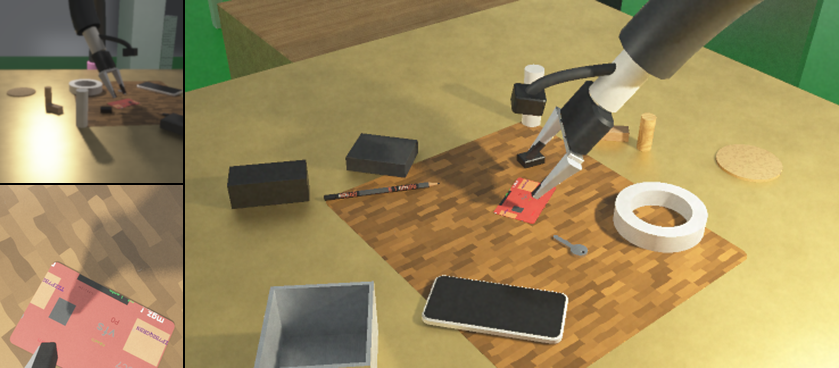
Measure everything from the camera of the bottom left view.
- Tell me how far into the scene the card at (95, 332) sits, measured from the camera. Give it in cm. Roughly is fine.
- 13 centimetres.
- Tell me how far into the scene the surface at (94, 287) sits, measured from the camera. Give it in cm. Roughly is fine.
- 14 centimetres.
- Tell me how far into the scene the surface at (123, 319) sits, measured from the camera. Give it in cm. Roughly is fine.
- 13 centimetres.
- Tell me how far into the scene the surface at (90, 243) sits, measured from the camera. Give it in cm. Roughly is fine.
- 14 centimetres.
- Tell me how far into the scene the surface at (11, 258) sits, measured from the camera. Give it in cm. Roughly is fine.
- 14 centimetres.
